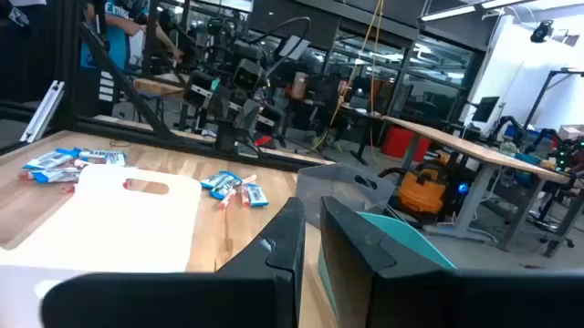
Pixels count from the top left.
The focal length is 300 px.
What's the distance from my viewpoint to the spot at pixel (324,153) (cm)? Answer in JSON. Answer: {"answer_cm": 425.3}
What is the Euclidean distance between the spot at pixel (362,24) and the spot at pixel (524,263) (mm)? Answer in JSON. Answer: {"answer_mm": 3767}
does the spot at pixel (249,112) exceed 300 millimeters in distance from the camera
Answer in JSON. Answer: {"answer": true}
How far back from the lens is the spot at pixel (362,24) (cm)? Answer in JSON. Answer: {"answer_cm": 460.7}
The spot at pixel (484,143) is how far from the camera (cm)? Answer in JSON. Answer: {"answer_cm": 354.1}
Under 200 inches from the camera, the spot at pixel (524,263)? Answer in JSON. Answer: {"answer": true}
